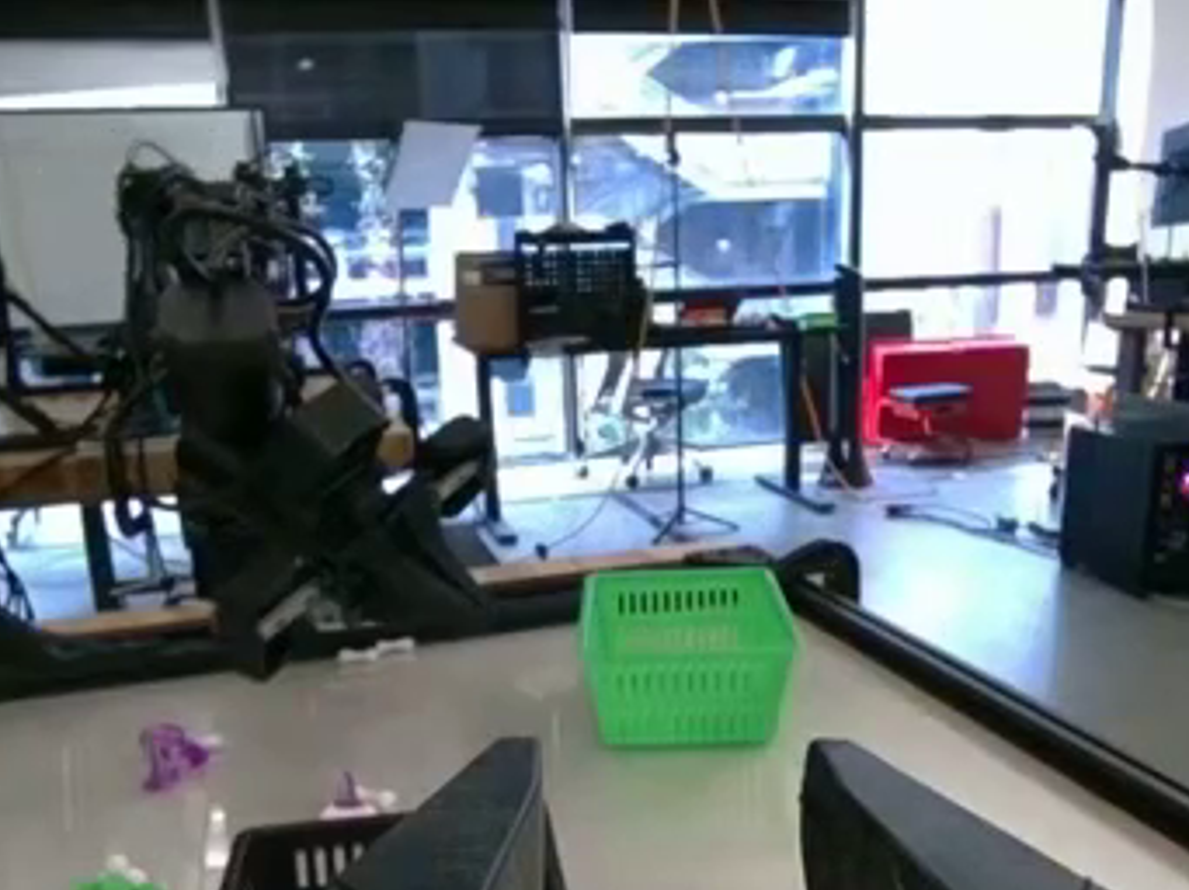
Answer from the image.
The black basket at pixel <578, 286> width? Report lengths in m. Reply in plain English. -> The black basket at pixel <578, 286> has a width of 0.38 m.
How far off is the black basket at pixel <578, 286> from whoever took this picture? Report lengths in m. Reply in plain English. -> The black basket at pixel <578, 286> has a depth from the camera of 3.56 m.
